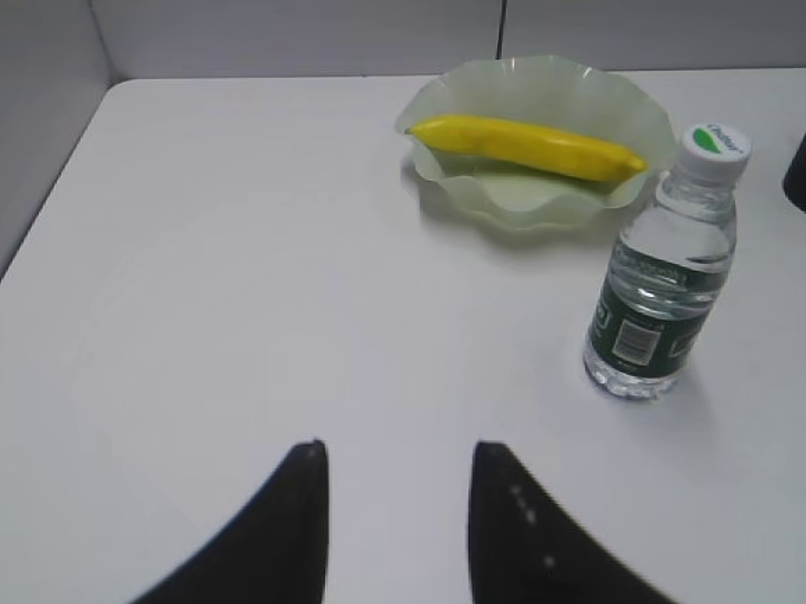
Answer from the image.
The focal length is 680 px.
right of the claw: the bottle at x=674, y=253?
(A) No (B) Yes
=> (B) Yes
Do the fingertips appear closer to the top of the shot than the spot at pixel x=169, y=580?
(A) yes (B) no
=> (A) yes
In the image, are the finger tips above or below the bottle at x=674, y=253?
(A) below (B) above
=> (A) below
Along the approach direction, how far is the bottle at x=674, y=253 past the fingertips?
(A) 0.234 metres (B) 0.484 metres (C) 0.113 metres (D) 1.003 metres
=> (A) 0.234 metres
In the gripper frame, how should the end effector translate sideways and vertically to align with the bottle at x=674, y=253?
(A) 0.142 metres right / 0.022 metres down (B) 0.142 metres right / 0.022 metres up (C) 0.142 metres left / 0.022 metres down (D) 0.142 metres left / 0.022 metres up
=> (A) 0.142 metres right / 0.022 metres down
